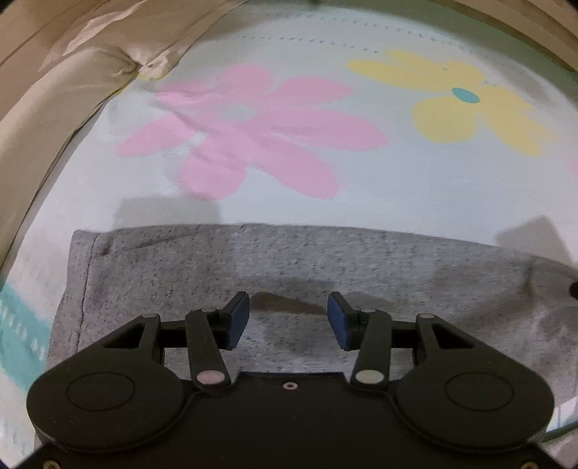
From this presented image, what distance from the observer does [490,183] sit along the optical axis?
22.9 cm

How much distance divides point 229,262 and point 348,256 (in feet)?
0.25

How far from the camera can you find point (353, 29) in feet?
1.28

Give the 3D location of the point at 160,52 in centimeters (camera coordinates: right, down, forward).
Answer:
(-21.9, -31.5, 33.8)

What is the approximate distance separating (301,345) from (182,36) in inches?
20.89

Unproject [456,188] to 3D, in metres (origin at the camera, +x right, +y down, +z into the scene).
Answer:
(0.165, -0.048, 0.225)

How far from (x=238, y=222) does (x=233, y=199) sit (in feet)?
0.08

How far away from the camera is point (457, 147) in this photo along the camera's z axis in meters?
0.25

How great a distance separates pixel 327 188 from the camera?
225 millimetres

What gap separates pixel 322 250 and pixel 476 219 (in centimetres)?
16.2

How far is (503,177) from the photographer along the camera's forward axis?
0.23 meters

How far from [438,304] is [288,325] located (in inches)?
3.93

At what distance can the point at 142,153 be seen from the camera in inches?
9.99

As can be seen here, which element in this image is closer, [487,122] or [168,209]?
[168,209]

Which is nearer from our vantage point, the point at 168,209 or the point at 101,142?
the point at 168,209

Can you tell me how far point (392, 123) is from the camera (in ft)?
0.87

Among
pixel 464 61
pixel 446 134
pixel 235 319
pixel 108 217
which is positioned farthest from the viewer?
pixel 464 61

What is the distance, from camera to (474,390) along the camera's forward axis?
0.05 m

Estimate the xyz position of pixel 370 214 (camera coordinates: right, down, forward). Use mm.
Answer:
(66, -18, 213)

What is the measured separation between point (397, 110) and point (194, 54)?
34.5 cm

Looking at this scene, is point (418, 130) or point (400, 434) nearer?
point (400, 434)

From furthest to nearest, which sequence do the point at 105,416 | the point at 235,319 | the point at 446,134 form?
1. the point at 446,134
2. the point at 235,319
3. the point at 105,416

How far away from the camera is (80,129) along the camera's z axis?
11.28 inches
